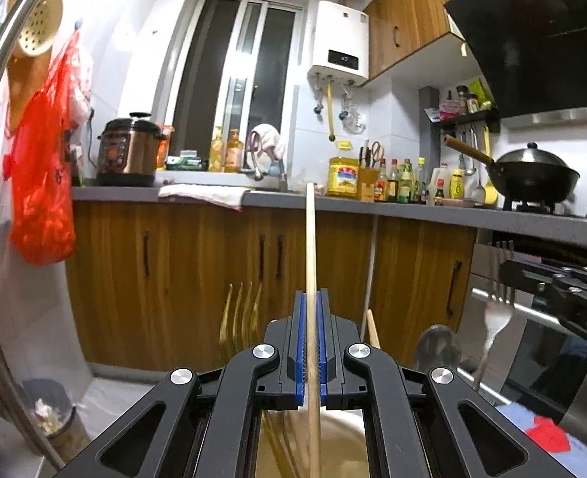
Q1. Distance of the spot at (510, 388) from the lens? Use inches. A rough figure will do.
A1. About 15 in.

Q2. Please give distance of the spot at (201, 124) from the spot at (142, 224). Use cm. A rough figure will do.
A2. About 90 cm.

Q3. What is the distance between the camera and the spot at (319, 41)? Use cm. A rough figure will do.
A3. About 121 cm.

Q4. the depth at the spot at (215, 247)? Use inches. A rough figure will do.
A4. About 34 in.

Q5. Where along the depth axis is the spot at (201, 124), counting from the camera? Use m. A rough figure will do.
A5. About 1.42 m.

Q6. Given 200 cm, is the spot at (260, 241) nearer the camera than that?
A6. Yes.

